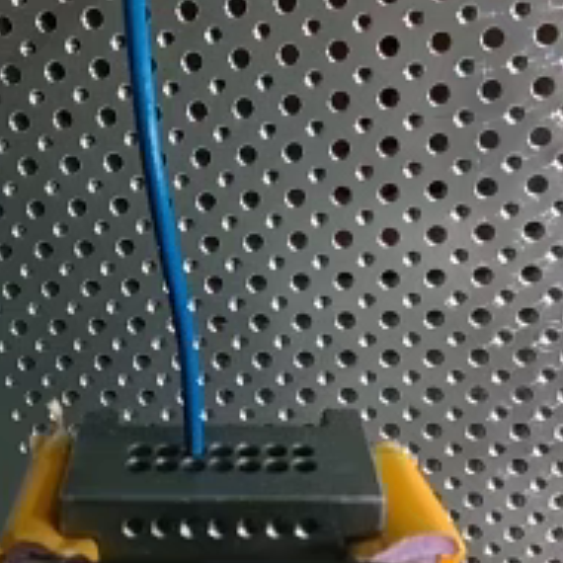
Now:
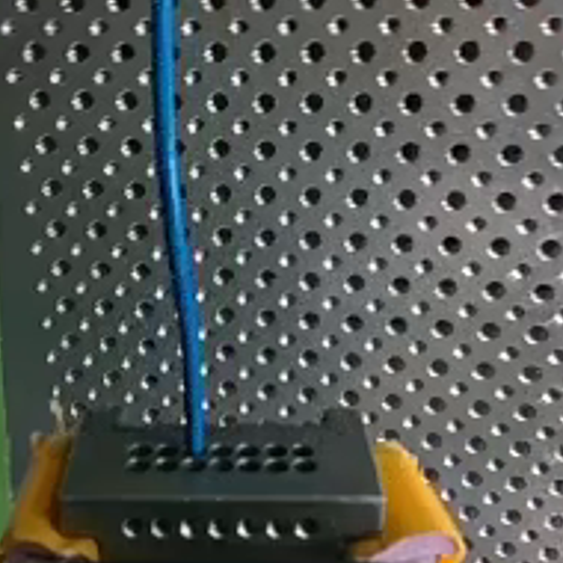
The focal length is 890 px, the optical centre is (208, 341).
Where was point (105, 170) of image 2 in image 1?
[53, 231]
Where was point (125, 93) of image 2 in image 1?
[68, 157]
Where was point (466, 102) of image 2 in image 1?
[393, 143]
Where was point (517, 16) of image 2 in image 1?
[432, 60]
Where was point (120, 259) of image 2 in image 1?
[74, 315]
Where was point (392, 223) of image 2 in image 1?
[335, 262]
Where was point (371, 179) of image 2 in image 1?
[311, 221]
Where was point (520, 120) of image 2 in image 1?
[445, 156]
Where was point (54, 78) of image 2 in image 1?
out of view
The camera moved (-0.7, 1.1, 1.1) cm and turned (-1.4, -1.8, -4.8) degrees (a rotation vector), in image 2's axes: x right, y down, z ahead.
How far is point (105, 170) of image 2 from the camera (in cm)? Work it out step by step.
In image 1: (53, 231)
Lens distortion: small
Without the rotation = (53, 231) rotated by (1.4, 1.8, 4.8) degrees = (92, 198)
Shift in y = 198 - 170 = 28 px
Pixels from centre = 198 - 341 = -143 px
Depth = (focal length * move down - pixels from centre * move ahead) / shift = (890 * 1.1 - (-143) * 1.1) / 28 = (979 - (-157.3)) / 28 = 1136.3 / 28 = 40.6 cm
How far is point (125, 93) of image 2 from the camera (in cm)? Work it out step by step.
In image 1: (68, 157)
Lens distortion: small
Without the rotation = (68, 157) rotated by (1.4, 1.8, 4.8) degrees = (113, 125)
Shift in y = 125 - 93 = 32 px
Pixels from centre = 125 - 341 = -216 px
Depth = (focal length * move down - pixels from centre * move ahead) / shift = (890 * 1.1 - (-216) * 1.1) / 32 = (979 - (-237.6)) / 32 = 1216.6 / 32 = 38.0 cm
